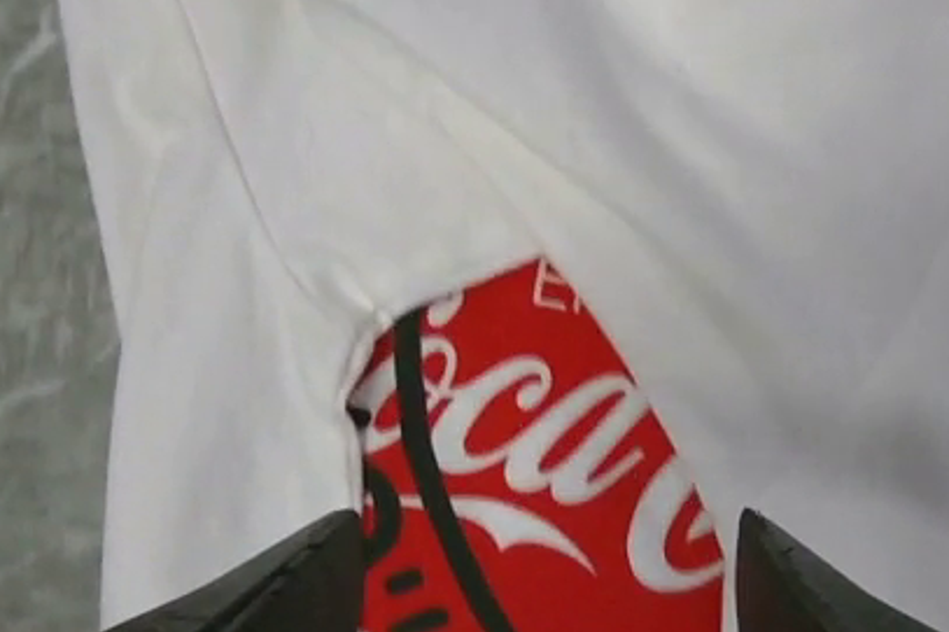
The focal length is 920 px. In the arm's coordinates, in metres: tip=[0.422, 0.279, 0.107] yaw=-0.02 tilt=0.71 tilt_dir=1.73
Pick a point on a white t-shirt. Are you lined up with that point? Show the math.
White t-shirt: at (910, 164)
Where the gripper would land, going straight down: (613, 436)
Gap right in the image ≈ 0.069 m
Gap up in the image ≈ 0.065 m
Image right, in the arm's axes = (cos(yaw), sin(yaw)) = (cos(-0.02), sin(-0.02)) = (1.000, -0.020)
Image up, in the arm's axes = (-sin(yaw), cos(yaw)) = (0.020, 1.000)
Move = gap right × image right + gap up × image up = 0.069 × (1.000, -0.020) + 0.065 × (0.020, 1.000) = (0.070, 0.064) m
Target = tip + move = (0.422, 0.279) + (0.070, 0.064) = (0.492, 0.343) m
Distance to move = √(0.070² + 0.064²) = 0.095 m
Lined up (within 0.02 m)? 0.095 ≥ 0.02, so no
